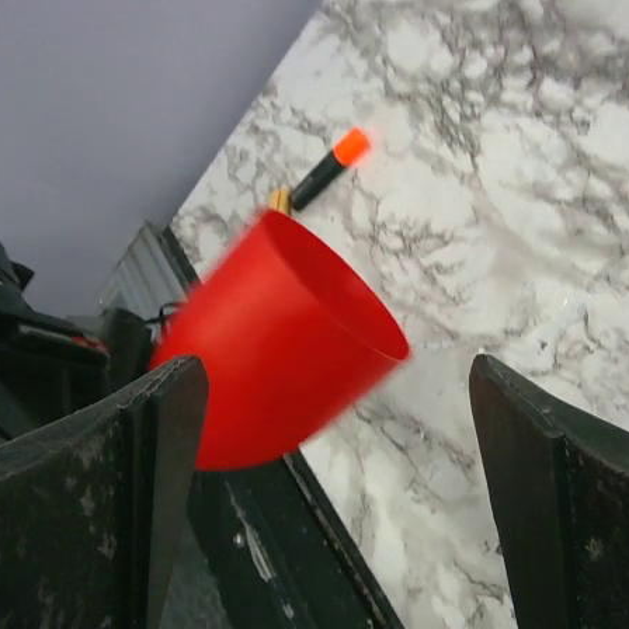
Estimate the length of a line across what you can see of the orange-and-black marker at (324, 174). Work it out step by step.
True span ≈ 10.5 cm
Endpoints: (293, 206), (364, 135)
Span in pixels = √((364 - 293)² + (206 - 135)²) = 100 px
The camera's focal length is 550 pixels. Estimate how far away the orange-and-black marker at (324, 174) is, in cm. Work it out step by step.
Depth = focal length × true span / span in pixels = 550 × 10.5 / 100 = 57.8 cm
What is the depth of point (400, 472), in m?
0.421
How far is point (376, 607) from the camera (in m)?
0.400
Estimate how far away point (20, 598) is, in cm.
6.9
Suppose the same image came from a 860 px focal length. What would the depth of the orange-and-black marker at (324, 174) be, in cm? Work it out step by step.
Depth = focal length × true span / span in pixels = 860 × 10.5 / 100 = 90.3 cm
